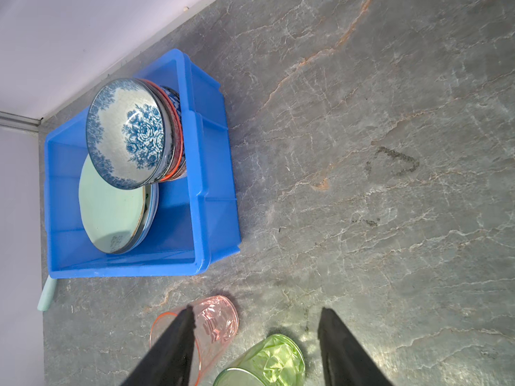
[request] hand right of the blue-and-white bowl at (x=129, y=136)?
(1) No (2) Yes
[reply] 2
[request] In this wrist-camera shot, is the translucent green cup to the right or the left of the blue-and-white bowl at (x=129, y=136)?
(1) right (2) left
[reply] 1
[request] If the robot picked up the blue-and-white bowl at (x=129, y=136) and carried it over to the translucent green cup, would it move up or down in the image?
(1) down (2) up
[reply] 1
[request] Is 3 centimetres of forward travel too little to carry the fingertips to the point where they line up with the translucent green cup?
(1) No (2) Yes
[reply] 2
